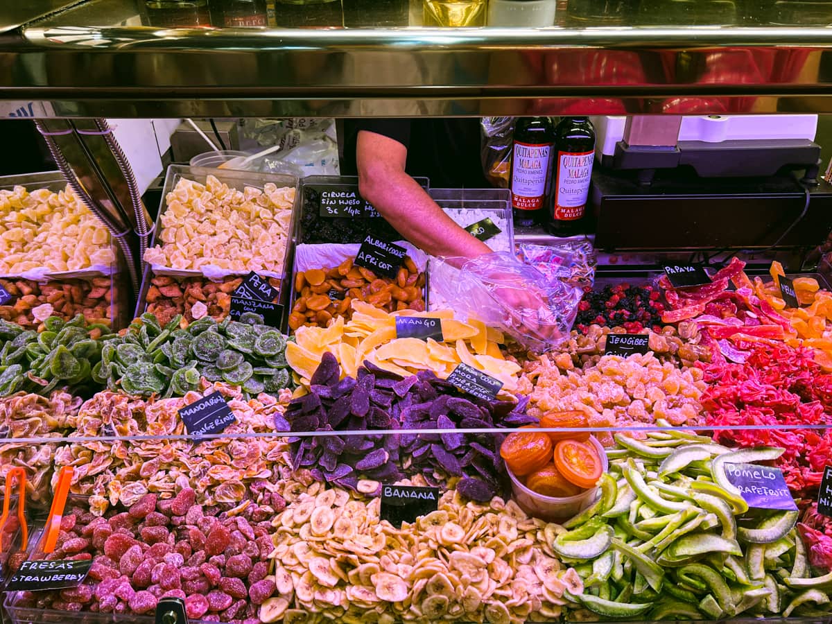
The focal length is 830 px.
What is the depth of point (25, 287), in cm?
144.4
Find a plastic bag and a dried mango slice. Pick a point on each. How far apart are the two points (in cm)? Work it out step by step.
Plastic bag: pixel (514, 299), depth: about 132.7 cm
Dried mango slice: pixel (405, 351), depth: about 125.7 cm
Difference in the image plane: about 19.2 cm
Depth difference = 132.7 - 125.7 = 7.0 cm
Distance = sqrt(difference in the image plane^2 + depth difference^2) = sqrt(19.2^2 + 7.0^2) = 20.4 cm
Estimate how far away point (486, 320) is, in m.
1.353
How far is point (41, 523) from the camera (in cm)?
106.5
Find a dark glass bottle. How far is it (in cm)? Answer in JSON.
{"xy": [570, 175], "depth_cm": 142.2}
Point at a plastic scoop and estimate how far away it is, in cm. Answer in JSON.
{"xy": [57, 508], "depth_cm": 106.7}
